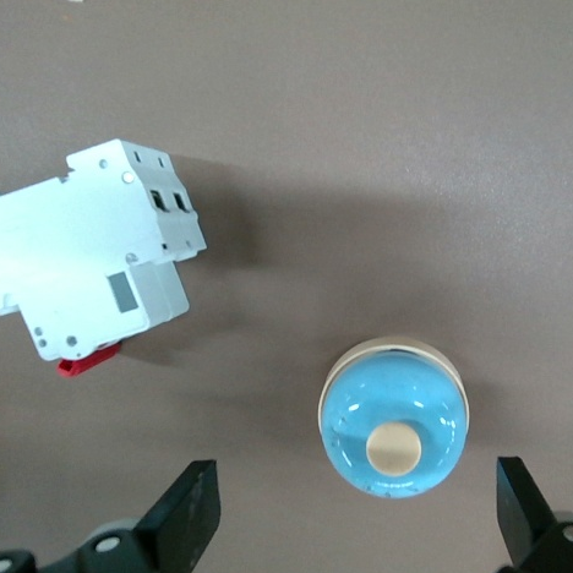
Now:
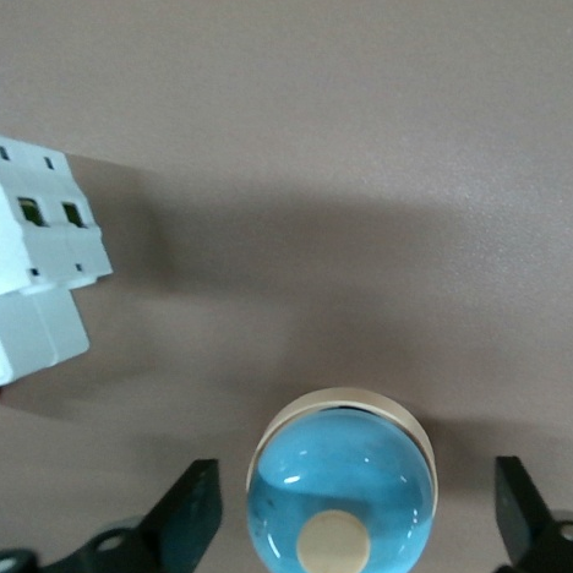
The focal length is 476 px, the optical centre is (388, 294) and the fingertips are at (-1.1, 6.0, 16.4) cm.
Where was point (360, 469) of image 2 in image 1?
[411, 394]
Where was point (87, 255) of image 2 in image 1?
[191, 234]
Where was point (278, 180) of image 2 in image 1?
[337, 171]
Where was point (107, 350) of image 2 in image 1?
[202, 310]
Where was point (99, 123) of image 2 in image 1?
[195, 129]
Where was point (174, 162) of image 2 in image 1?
[255, 158]
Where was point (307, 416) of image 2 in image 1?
[366, 357]
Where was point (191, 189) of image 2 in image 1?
[268, 179]
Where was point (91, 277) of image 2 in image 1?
[194, 251]
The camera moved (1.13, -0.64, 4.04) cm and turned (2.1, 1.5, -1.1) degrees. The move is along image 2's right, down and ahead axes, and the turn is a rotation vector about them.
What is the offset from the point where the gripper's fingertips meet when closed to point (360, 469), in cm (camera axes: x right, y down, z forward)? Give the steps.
In image 1: (411, 394)
Lens distortion: small
With the camera's turn undone = (411, 394) rotated by (-2.1, -1.5, 1.1) degrees = (397, 413)
Shift in y = 413 - 469 = -56 px
Pixels from centre = 413 - 294 = 119 px
Depth = (focal length * move down - pixels from centre * move ahead) / shift = (476 * (-0.64) - 119 * 4.04) / (-56) = (-304.64 - 480.76) / (-56) = -785.4 / (-56) = 14.0 cm
Right of the camera = (x - centre x) * depth / focal length = (360 - 388) * 14.0 / 476 = -0.8 cm
Down from the camera = (y - centre y) * depth / focal length = (469 - 294) * 14.0 / 476 = 5.1 cm
From the fingertips = (right, down, depth) - fingertips = (-0.8, 5.1, 14.0) - (-1.1, 6.0, 16.4) = (0.3, -0.9, -2.4) cm
Between the fingers? maybe
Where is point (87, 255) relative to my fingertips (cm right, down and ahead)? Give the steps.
In image 1: (191, 234)
Lens distortion: small
With the camera's turn undone = (191, 234) rotated by (-2.1, -1.5, 1.1) degrees = (178, 247)
Shift in x = 178 - 87 = 91 px
Pixels from centre = 178 - 388 = -210 px
Depth = (focal length * move right - pixels from centre * move ahead) / shift = (476 * 1.13 - (-210) * 4.04) / 91 = (537.88 - (-848.4)) / 91 = 1386.28 / 91 = 15.2 cm
Right of the camera = (x - centre x) * depth / focal length = (87 - 388) * 15.2 / 476 = -9.6 cm
Down from the camera = (y - centre y) * depth / focal length = (255 - 294) * 15.2 / 476 = -1.2 cm
From the fingertips = (right, down, depth) - fingertips = (-9.6, -1.2, 15.2) - (-1.1, 6.0, 16.4) = (-8.5, -7.2, -1.2) cm
Between the fingers? no
